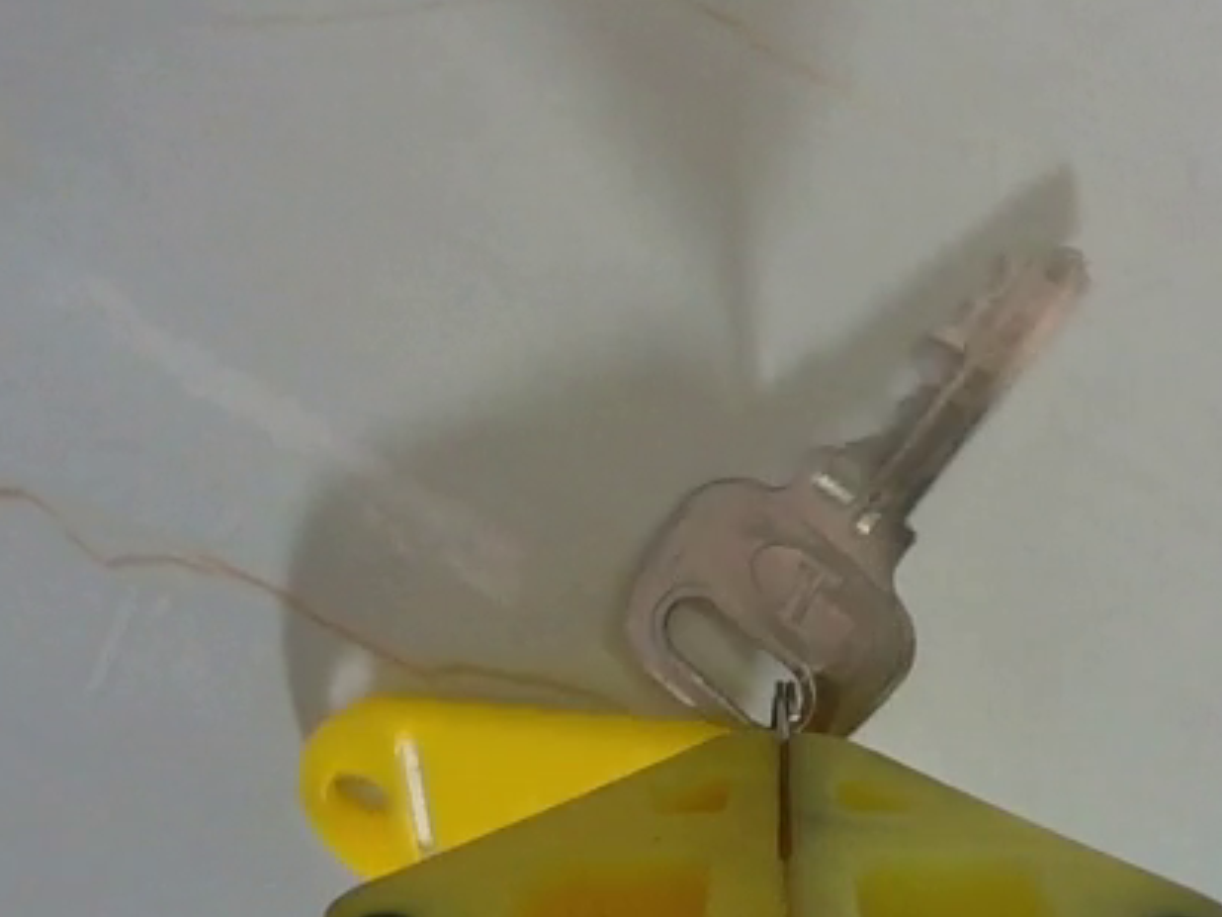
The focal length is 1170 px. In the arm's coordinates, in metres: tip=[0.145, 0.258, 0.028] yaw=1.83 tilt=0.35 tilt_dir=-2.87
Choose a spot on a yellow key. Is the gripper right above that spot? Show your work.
Yellow key: at (820, 556)
Going straight down, the gripper lands at: (784, 720)
Error right in the picture ~ 0.003 m
Error up in the picture ~ 0.016 m
Picture right, in the arm's axes = (cos(yaw), sin(yaw)) = (cos(1.83), sin(1.83)) = (-0.256, 0.967)
Picture up, in the arm's axes = (-sin(yaw), cos(yaw)) = (-0.967, -0.256)
Move = error right * picture right + error up * picture up = 0.003 * (-0.256, 0.967) + 0.016 * (-0.967, -0.256) = (-0.016, -0.001) m
Goal = tip + move = (0.145, 0.258) + (-0.016, -0.001) = (0.129, 0.257) m
Distance to move = sqrt((-0.016)**2 + (-0.001)**2) = 0.016 m
Lined up (within 0.02 m)? 0.016 < 0.02, so yes
